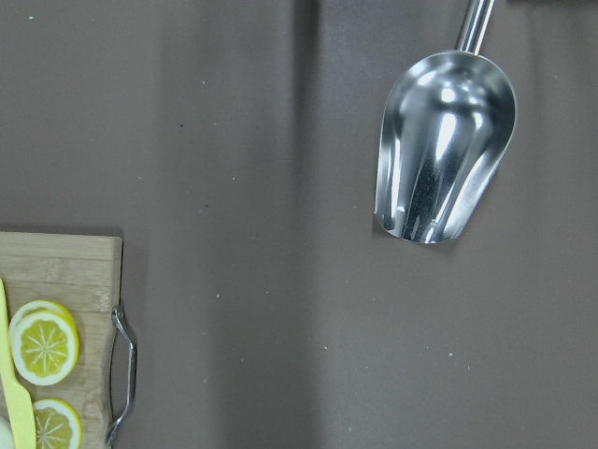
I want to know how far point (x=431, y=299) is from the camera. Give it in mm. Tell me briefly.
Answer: Point (x=431, y=299) sits 359mm from the camera.
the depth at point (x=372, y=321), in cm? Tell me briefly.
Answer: In this image, the depth of point (x=372, y=321) is roughly 36.2cm.
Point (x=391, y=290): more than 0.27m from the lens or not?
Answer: Yes.
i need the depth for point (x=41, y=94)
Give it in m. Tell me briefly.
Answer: Point (x=41, y=94) is at a depth of 0.401m.
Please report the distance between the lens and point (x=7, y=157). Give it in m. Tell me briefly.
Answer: The depth of point (x=7, y=157) is 0.401m.
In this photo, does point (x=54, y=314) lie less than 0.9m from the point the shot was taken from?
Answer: Yes.
